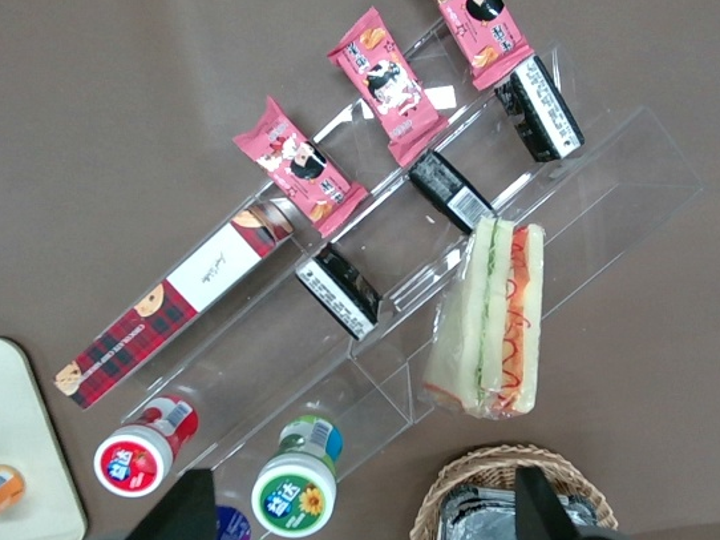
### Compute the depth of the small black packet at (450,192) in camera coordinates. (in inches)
15.2 in.

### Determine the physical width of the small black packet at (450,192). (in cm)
About 3.0 cm, judging by the image.

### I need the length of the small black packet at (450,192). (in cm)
Around 6.4 cm, longest side.

